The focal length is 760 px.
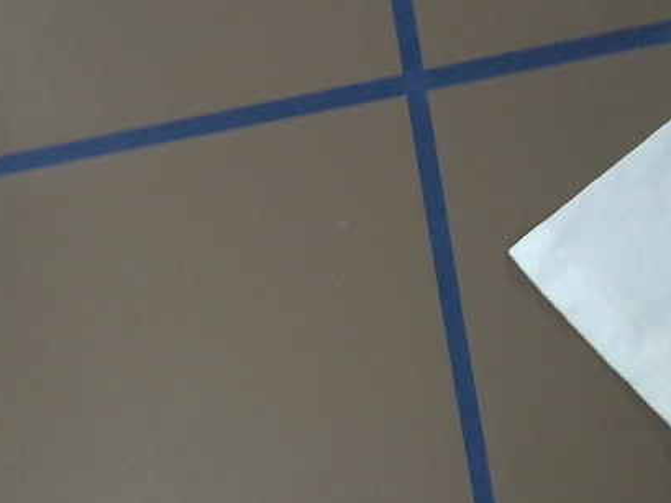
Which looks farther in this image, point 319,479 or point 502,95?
point 319,479

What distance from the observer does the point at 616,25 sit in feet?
1.154

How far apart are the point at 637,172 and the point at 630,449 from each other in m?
0.131

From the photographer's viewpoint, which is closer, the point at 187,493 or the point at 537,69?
the point at 537,69

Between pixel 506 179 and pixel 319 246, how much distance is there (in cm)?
9.4

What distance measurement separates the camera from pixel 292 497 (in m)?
0.386

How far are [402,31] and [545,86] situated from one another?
0.071 meters

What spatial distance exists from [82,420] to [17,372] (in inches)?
1.68

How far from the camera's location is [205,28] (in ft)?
1.205

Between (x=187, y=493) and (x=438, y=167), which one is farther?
(x=187, y=493)

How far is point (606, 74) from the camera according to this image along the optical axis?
0.354 m

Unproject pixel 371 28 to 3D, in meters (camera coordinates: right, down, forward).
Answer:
(0.017, -0.106, 0.361)

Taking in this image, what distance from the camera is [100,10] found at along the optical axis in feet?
1.216

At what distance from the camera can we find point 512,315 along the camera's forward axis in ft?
1.208

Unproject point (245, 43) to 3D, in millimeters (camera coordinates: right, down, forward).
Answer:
(-44, -101, 366)

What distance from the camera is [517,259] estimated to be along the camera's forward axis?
0.364 metres

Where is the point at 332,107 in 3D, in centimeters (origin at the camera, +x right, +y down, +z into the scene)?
(-0.2, -7.0, 36.6)

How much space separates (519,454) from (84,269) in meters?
0.234

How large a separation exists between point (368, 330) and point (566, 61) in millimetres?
157

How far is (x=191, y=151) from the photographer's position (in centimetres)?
37.4

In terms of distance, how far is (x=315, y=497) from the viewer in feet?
1.263
